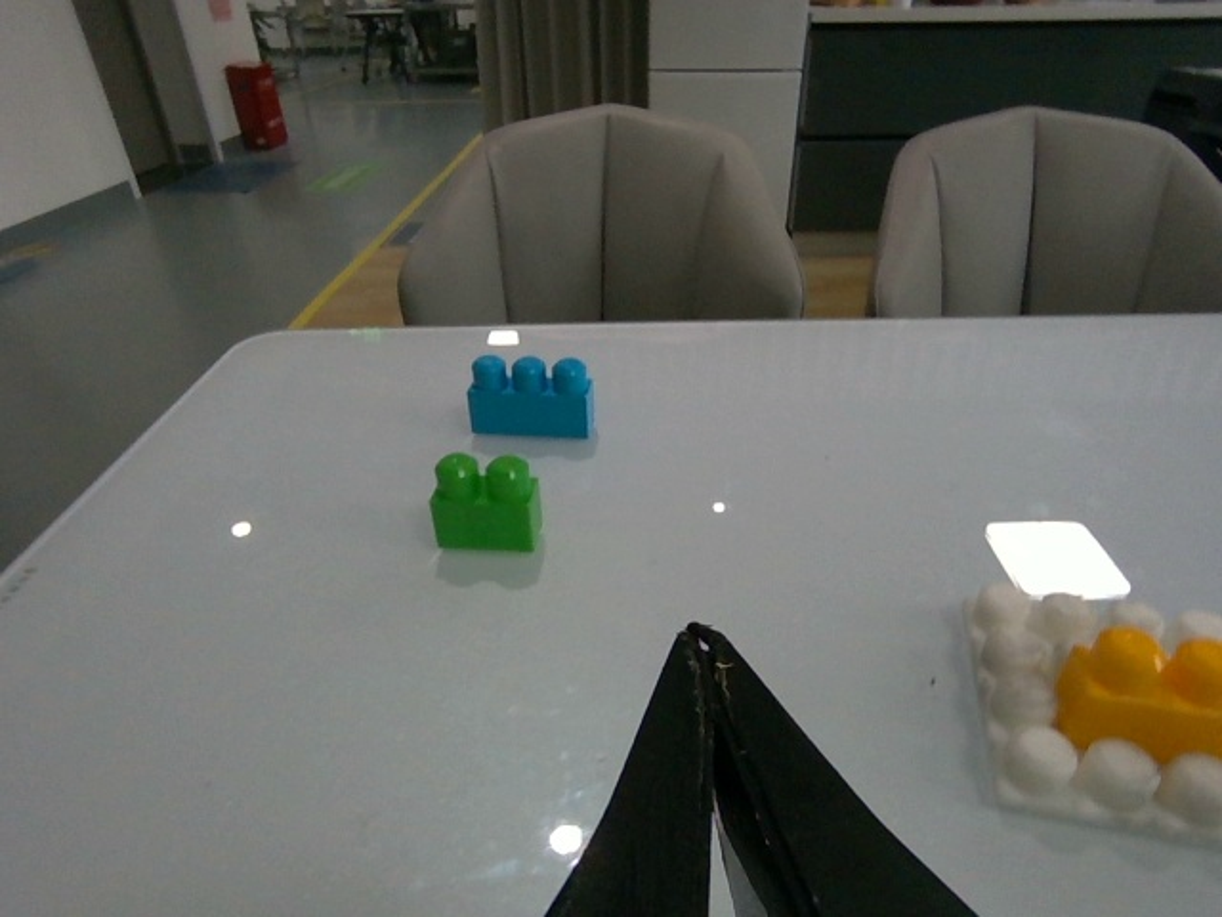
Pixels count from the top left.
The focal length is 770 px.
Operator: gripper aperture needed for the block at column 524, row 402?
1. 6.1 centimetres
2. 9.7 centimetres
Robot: 1
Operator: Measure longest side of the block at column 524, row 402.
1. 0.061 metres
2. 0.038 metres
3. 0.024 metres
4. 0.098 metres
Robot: 4
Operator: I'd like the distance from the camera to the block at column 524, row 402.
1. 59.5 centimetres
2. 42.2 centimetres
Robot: 1
